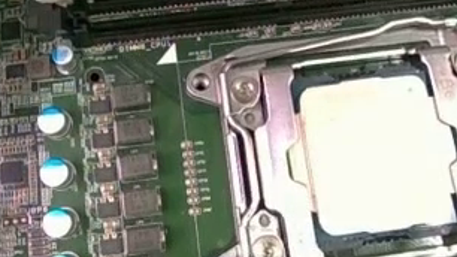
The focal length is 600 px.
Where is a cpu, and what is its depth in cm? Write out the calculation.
Location: (378, 151)
Endpoints: (302, 161), (456, 147)
Size in pixels = √((456 − 302)² + (161 − 147)²) = 155 px
Real size ≈ 4.6 cm
Depth = focal length × real size ÷ size in pixels = 600 × 4.6 ÷ 155 = 17.8 cm
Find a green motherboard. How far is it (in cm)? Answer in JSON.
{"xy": [138, 63], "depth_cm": 18.4}
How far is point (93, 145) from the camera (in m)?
0.18
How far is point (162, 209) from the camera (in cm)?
17.1
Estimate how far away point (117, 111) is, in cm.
17.7
